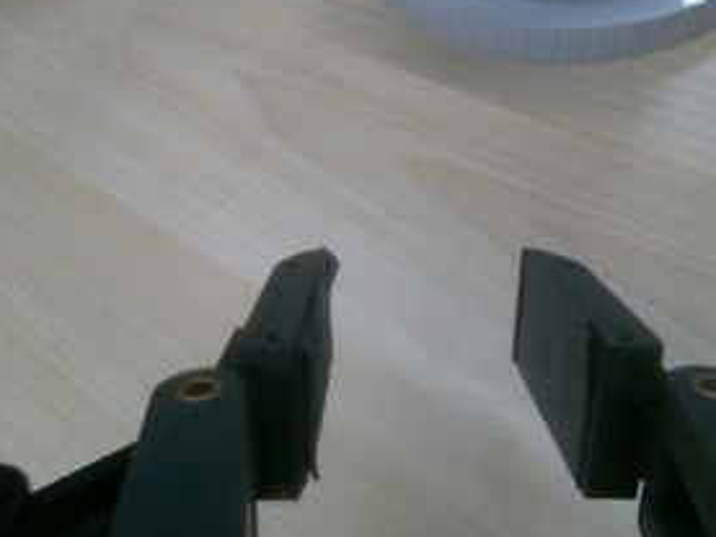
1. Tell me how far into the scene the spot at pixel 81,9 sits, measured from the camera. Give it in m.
I'd estimate 0.263 m.
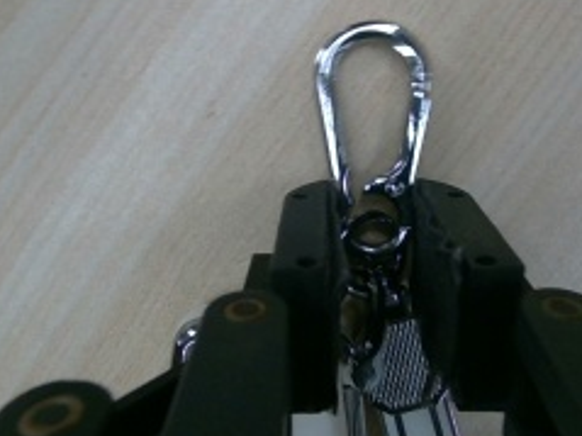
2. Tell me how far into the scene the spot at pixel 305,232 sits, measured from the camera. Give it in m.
I'd estimate 0.076 m.
